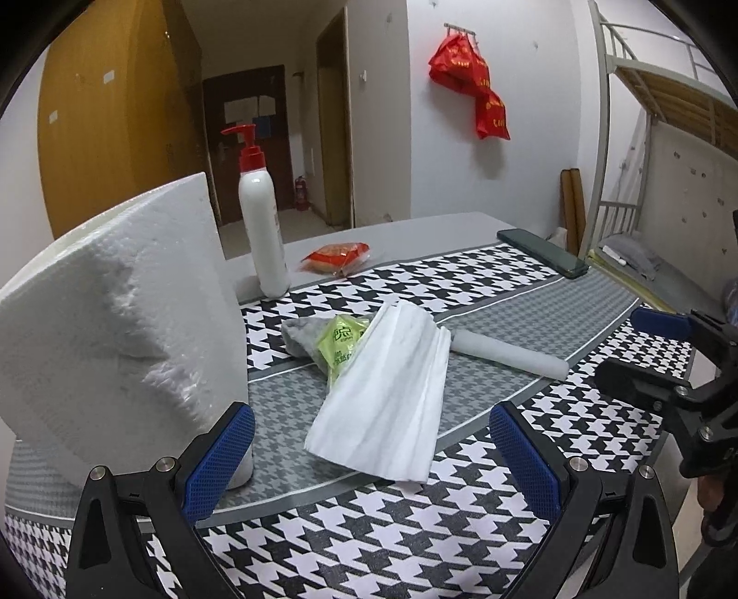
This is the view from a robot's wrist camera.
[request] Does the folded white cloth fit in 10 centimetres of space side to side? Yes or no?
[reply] yes
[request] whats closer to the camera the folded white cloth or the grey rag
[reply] the folded white cloth
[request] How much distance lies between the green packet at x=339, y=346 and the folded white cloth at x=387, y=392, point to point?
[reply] roughly 4.5 centimetres
